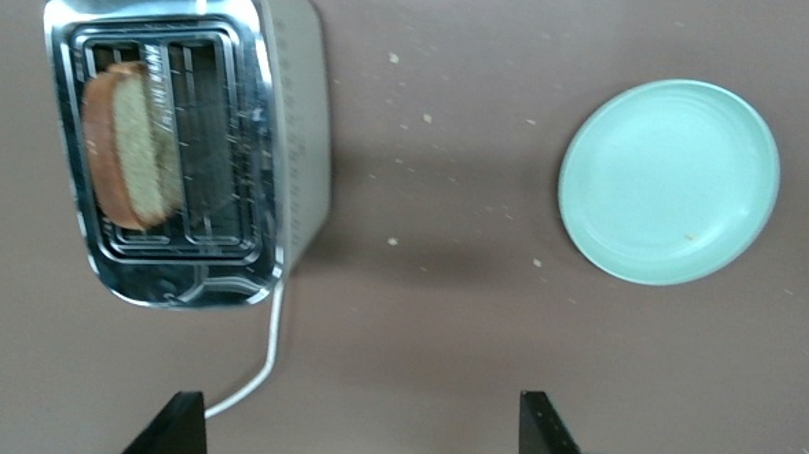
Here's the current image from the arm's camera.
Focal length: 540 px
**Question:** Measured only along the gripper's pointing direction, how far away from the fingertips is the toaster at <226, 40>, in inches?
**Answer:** 7.4 in

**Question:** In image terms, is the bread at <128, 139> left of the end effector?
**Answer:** Yes

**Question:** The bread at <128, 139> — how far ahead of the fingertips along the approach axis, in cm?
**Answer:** 17.4 cm

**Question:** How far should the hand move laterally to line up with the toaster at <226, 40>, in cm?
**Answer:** 10.0 cm left

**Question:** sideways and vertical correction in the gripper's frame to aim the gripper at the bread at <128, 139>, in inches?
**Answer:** 6.2 in left / 3.4 in up

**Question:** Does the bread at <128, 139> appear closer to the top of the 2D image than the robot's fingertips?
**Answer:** Yes

